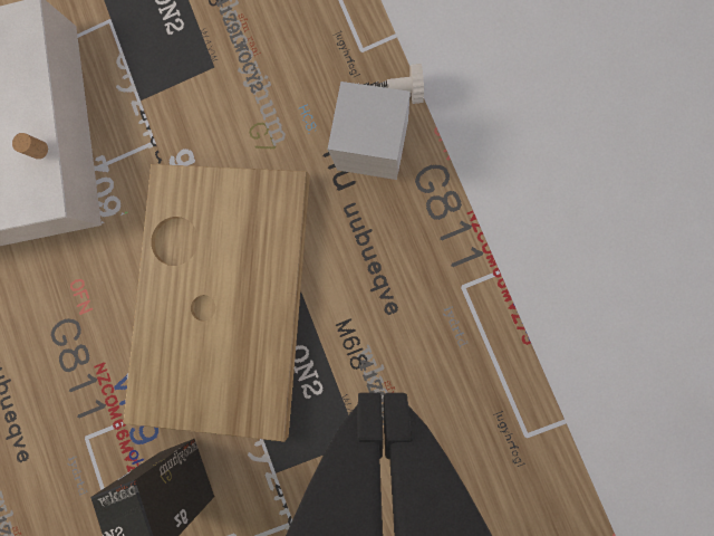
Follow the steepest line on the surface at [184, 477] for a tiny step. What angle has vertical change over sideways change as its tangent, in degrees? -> 90 degrees
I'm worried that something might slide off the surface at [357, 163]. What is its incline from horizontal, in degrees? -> 90 degrees
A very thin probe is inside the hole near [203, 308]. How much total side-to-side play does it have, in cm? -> 1.4 cm
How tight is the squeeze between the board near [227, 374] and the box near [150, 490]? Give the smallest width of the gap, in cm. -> 0.6 cm
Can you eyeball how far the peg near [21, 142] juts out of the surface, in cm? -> 1.1 cm
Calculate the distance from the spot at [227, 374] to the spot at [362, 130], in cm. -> 14.3 cm
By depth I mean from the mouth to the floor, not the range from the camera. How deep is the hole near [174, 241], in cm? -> 0.4 cm
